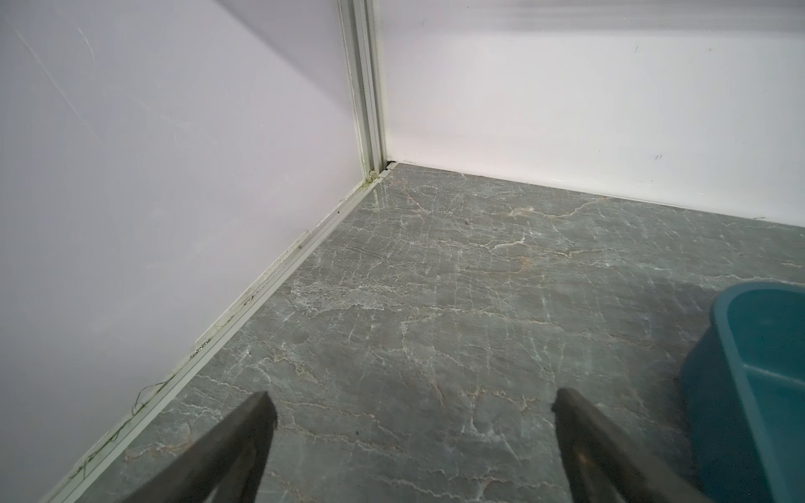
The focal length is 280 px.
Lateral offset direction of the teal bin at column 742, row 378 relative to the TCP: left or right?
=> right
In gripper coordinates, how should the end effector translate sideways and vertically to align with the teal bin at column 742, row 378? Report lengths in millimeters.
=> right 159, down 24
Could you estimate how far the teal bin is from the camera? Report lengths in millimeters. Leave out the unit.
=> 134
